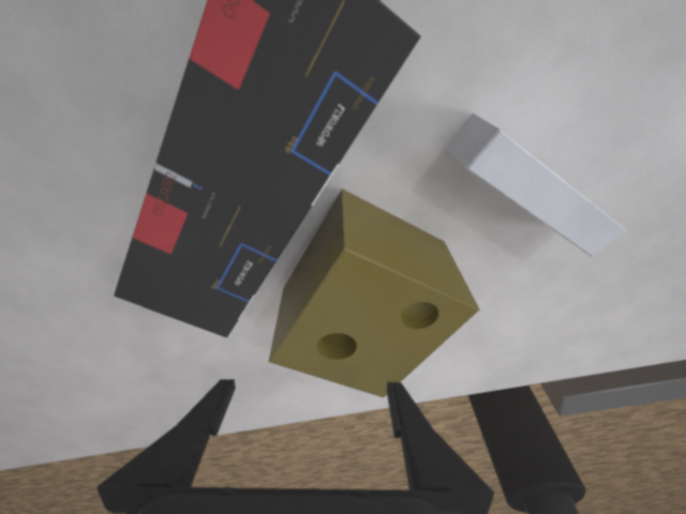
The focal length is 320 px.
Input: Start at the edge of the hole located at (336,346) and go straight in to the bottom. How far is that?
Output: ~0.01 m
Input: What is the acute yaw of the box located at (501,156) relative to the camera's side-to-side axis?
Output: ~32 deg
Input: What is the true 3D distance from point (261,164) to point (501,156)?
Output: ~0.10 m
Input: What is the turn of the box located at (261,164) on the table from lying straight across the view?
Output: ~57 deg
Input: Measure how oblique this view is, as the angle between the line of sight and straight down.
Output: ~35 deg
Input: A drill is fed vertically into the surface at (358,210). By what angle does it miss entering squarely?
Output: ~90 deg
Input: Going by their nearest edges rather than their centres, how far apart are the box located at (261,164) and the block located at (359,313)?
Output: ~0.02 m
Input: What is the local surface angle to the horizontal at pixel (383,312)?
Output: ~0 deg
